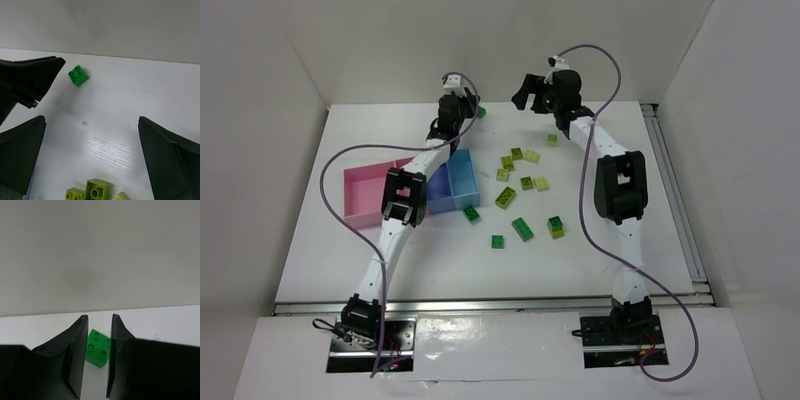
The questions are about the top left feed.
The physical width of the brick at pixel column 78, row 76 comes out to 33 millimeters.
